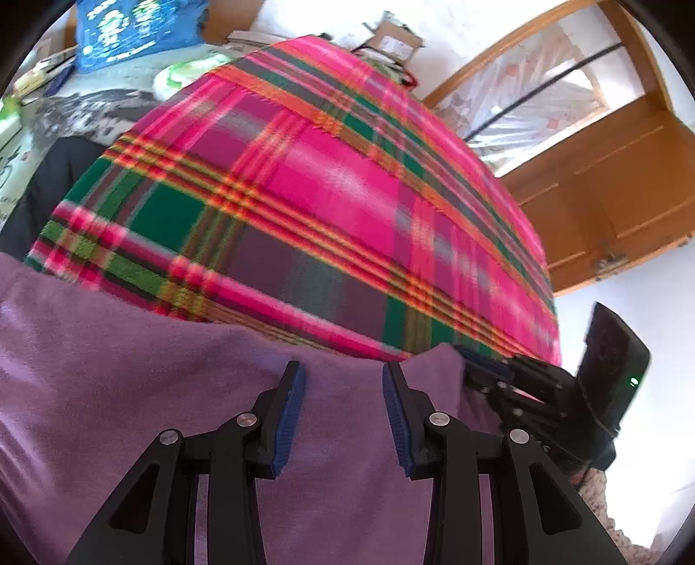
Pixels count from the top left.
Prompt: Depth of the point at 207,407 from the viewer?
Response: ~94 mm.

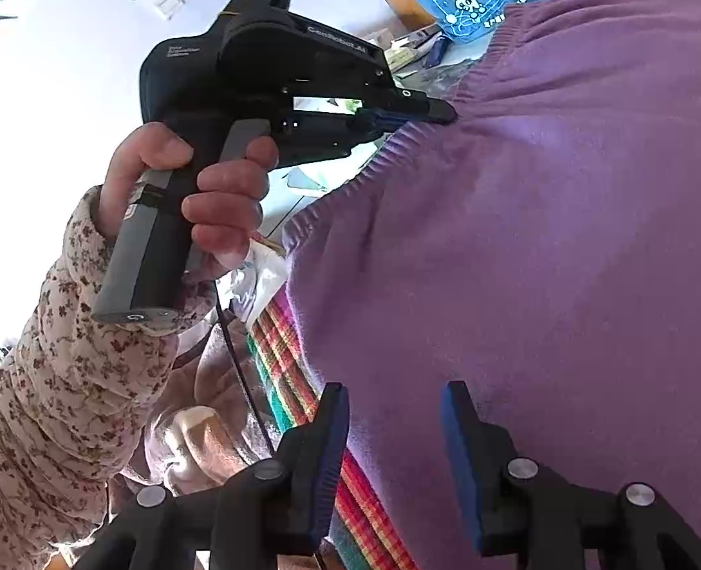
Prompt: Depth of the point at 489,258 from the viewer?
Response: ~154 mm.

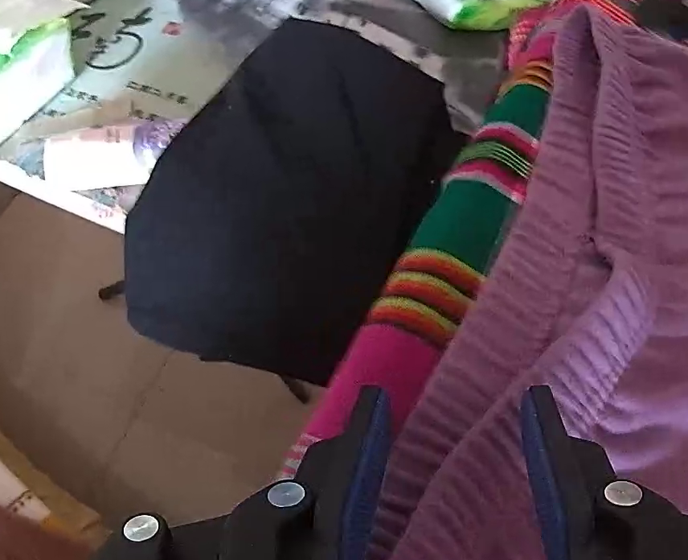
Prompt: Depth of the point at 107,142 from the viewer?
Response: ~261 mm.

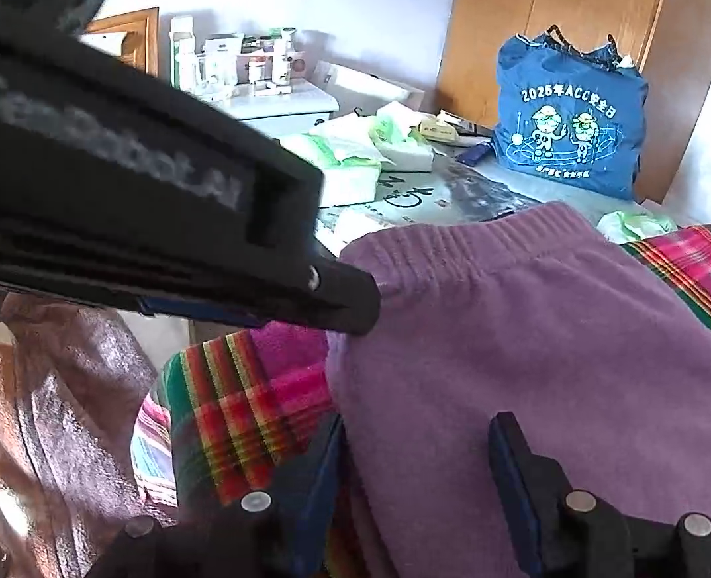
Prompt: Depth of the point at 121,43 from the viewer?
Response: ~807 mm.

